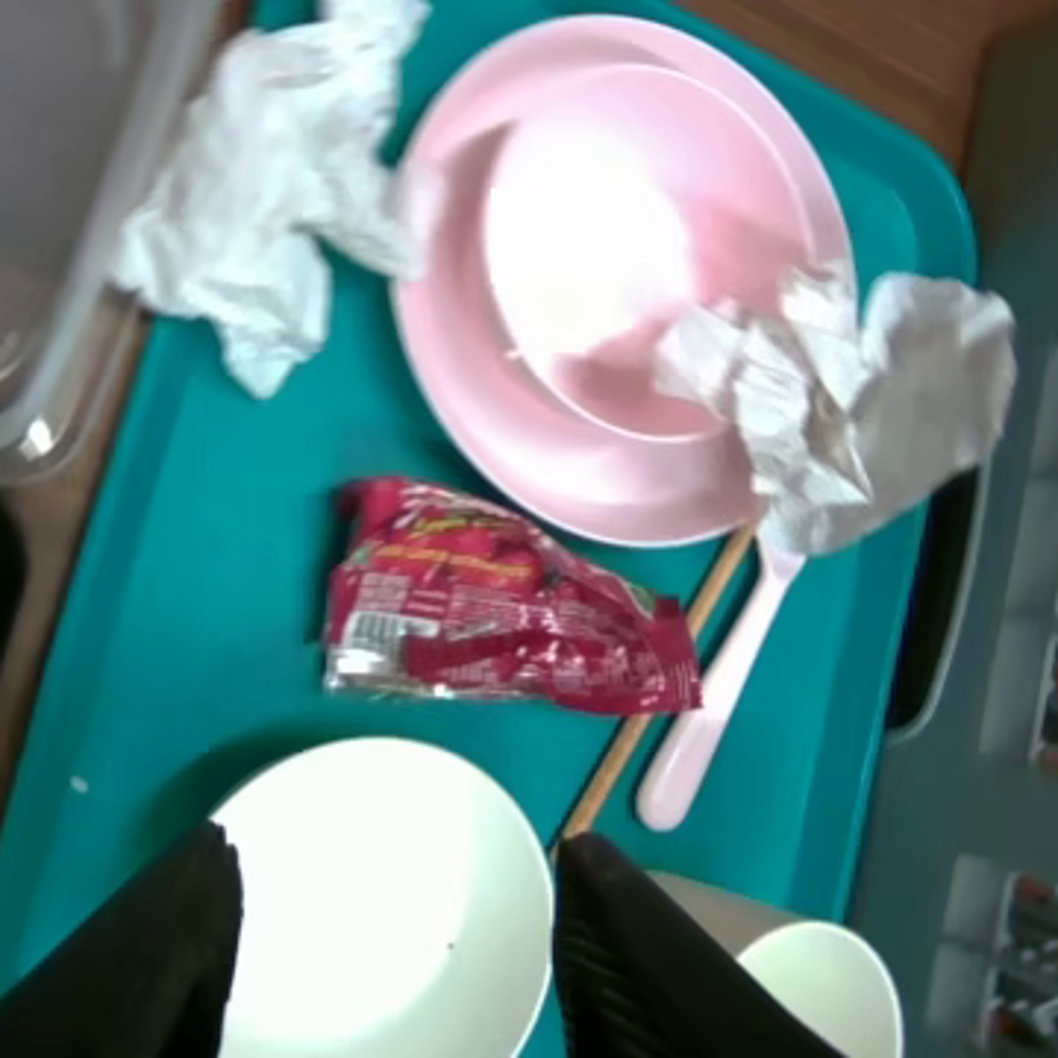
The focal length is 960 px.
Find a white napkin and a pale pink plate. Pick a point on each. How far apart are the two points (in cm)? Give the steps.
White napkin: pixel (274, 180), depth ≈ 27.9 cm
Pale pink plate: pixel (642, 495), depth ≈ 34.5 cm
Offset in the image plane ≈ 15.3 cm
Depth offset = 34.5 − 27.9 = 6.6 cm
Distance = √(offset in the image plane² + depth offset²) = √(15.3² + 6.6²) = 16.7 cm
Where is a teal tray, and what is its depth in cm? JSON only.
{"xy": [177, 700], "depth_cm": 29.6}
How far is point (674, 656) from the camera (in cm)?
32.6
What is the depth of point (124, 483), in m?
0.282
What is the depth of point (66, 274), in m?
0.289
